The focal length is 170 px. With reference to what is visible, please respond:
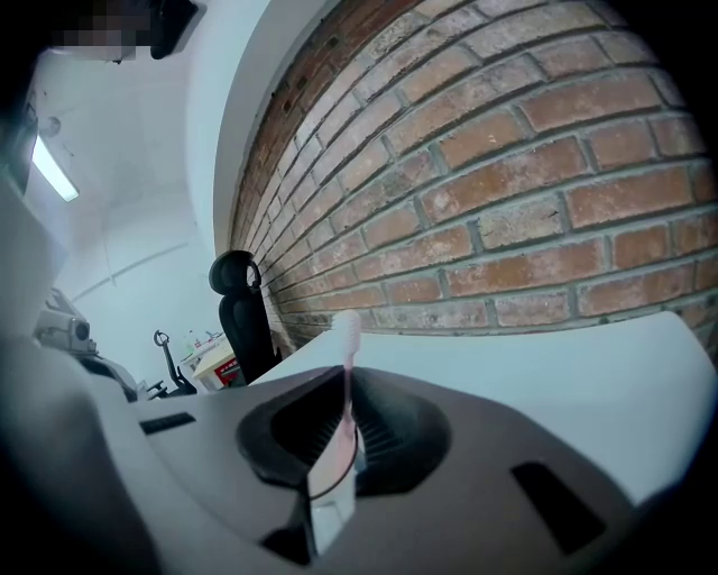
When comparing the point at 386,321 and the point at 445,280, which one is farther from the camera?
the point at 386,321

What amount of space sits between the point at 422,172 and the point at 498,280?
0.184 metres

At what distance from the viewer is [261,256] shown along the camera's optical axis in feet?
2.437

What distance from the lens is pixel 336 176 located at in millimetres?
302

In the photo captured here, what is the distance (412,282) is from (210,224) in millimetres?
1104

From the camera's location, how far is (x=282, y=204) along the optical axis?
1.527ft

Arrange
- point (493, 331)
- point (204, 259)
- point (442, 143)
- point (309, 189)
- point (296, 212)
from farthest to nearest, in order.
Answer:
point (204, 259), point (296, 212), point (309, 189), point (493, 331), point (442, 143)

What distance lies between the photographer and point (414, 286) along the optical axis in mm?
291

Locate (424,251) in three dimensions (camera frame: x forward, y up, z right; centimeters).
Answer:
(25.4, 5.5, 10.8)

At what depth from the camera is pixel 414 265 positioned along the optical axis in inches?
10.85

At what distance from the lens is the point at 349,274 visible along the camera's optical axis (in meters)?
0.391

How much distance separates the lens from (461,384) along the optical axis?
18.2cm

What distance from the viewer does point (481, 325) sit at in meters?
0.232

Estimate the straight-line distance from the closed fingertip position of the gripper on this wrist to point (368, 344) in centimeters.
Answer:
28.7

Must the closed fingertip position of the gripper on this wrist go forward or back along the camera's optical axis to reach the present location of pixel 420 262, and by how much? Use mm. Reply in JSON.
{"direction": "forward", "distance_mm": 160}

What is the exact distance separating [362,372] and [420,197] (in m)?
0.239

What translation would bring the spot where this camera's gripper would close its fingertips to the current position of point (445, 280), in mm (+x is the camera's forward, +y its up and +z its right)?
(142, 62, 148)

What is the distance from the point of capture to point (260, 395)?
0.213ft

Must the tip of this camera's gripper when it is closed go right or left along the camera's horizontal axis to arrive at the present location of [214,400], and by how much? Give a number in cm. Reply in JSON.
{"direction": "left", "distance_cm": 5.4}

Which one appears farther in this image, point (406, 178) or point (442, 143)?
point (406, 178)

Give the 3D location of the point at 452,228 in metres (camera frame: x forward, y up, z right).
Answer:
(0.212, 0.081, 0.135)

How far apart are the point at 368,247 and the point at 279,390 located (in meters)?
0.288

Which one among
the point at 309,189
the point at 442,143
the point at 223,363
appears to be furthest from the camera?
the point at 223,363

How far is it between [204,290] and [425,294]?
2.569m

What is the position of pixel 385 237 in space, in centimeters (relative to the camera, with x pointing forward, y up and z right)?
(29.1, 8.6, 5.1)

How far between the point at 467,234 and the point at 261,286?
1.032 metres

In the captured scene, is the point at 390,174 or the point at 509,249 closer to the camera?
the point at 509,249
